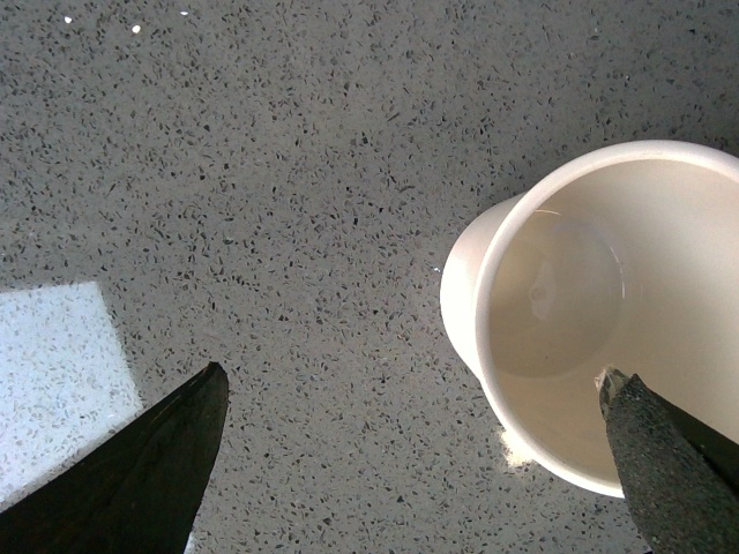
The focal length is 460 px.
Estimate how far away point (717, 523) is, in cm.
7.1
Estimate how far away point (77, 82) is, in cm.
19.8
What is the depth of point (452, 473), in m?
0.210
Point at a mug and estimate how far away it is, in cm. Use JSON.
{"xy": [606, 266], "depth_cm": 20.0}
